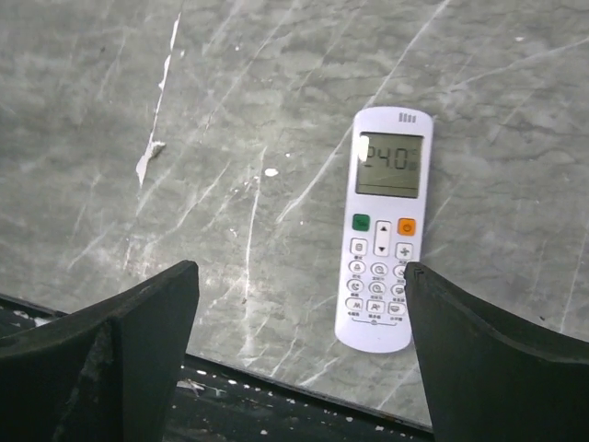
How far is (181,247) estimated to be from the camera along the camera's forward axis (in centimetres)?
27.3

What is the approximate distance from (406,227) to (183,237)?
146 mm

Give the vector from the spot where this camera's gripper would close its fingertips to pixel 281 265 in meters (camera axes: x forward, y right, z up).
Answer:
(0.115, -0.010, -0.011)

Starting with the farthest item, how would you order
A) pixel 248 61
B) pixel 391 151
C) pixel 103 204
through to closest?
1. pixel 103 204
2. pixel 248 61
3. pixel 391 151

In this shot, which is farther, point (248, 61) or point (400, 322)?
point (248, 61)

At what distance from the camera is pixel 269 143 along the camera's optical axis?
25.9 cm

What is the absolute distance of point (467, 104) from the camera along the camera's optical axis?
239mm

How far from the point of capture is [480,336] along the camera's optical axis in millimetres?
78

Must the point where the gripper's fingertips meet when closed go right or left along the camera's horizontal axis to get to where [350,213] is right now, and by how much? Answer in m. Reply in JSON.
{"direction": "right", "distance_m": 0.031}

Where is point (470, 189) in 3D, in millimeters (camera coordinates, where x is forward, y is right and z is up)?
(243, 110, 20)

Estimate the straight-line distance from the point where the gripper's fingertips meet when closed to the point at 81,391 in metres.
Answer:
0.084

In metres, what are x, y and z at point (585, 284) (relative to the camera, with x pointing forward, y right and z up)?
(0.238, 0.181, -0.039)

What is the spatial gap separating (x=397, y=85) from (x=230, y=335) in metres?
0.196

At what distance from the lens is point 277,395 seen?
27.2 cm

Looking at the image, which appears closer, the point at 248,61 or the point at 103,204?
the point at 248,61

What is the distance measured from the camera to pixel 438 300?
10.5cm

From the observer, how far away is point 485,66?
236mm

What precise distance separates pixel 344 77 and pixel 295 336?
0.171m

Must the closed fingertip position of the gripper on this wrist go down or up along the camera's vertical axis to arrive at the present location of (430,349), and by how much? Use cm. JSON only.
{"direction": "down", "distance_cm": 1.9}

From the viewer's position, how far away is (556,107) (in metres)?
0.232

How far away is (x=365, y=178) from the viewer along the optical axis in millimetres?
234

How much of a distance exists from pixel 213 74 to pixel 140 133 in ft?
0.209

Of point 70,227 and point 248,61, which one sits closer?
point 248,61

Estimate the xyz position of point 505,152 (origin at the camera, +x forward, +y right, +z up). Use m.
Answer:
(0.239, 0.130, 0.042)

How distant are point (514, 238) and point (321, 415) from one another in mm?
171

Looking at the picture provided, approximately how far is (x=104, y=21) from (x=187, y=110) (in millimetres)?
81

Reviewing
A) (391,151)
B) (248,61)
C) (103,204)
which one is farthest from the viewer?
(103,204)
